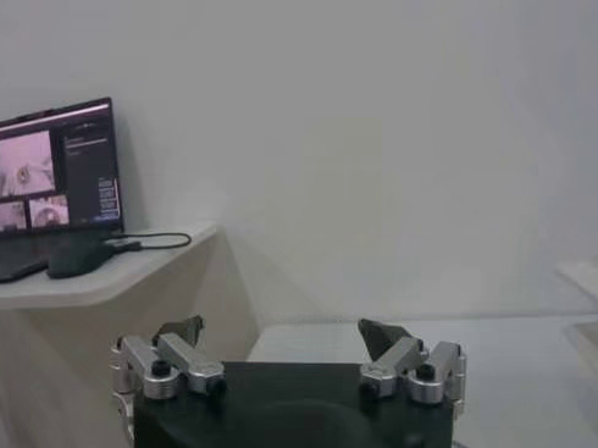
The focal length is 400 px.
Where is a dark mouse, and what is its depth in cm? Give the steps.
Pixel: (78, 256)
Edge pixels: (47, 266), (115, 249)
Size in pixels = √((115 − 47)² + (266 − 249)²) = 70 px
Actual size ≈ 9.3 cm
Depth = focal length × actual size ÷ size in pixels = 400 × 9.3 ÷ 70 = 53.1 cm
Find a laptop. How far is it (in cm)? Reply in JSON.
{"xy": [46, 164], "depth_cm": 80.5}
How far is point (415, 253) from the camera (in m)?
0.664
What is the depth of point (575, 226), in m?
0.595
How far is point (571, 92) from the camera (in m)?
0.571
